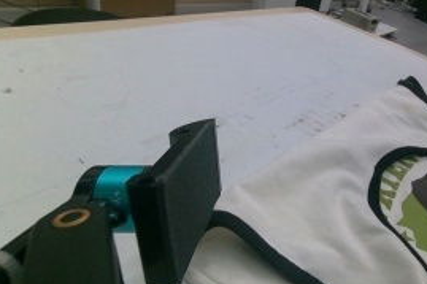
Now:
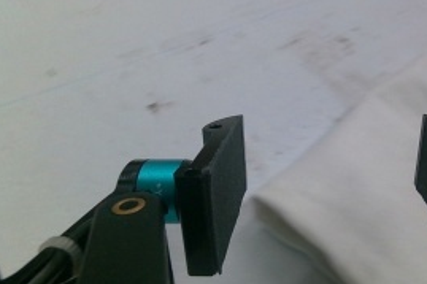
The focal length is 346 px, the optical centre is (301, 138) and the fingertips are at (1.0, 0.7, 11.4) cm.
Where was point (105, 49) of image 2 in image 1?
[129, 137]
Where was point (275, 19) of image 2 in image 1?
[281, 102]
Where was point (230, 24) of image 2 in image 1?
[241, 108]
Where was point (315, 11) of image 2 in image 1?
[317, 92]
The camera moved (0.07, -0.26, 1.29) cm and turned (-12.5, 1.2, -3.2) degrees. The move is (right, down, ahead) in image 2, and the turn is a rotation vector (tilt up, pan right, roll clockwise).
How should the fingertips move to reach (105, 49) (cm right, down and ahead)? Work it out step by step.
Same point in image 1: (129, 137)
Lens distortion: small
Corrected for the turn = (129, 137) rotated by (12.5, -1.2, 3.2) degrees = (117, 49)
Disparity in x = 117 - 105 = 12 px
Pixels from centre = 117 - 301 = -184 px
Depth = (focal length · move right - pixels from centre · move ahead) / disparity = (346 · 0.07 - (-184) · 1.29) / 12 = (24.22 - (-237.36)) / 12 = 261.58 / 12 = 21.8 cm
Right of the camera ≈ -12.5 cm
Down from the camera ≈ -5.6 cm
From the fingertips = (right, down, depth) - fingertips = (-12.5, -5.6, 21.8) - (1.0, 0.7, 11.4) = (-13.5, -6.3, 10.4) cm
If I closed now, would that point be between the fingertips? no
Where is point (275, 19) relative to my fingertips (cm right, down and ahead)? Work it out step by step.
Same point in image 1: (281, 102)
Lens distortion: small
Corrected for the turn = (281, 102) rotated by (12.5, -1.2, 3.2) degrees = (277, 21)
Disparity in x = 277 - 275 = 2 px, too small to triangulate
Depth by eye ≈ 30.4 cm
Right of the camera = (x - centre x) · depth / focal length = (275 - 301) · 30.4 / 346 = -2.3 cm
Down from the camera = (y - centre y) · depth / focal length = (19 - 138) · 30.4 / 346 = -10.5 cm
From the fingertips = (right, down, depth) - fingertips = (-2.3, -10.5, 30.4) - (1.0, 0.7, 11.4) = (-3.3, -11.2, 19.0) cm
If I closed now, would that point be between the fingertips? no
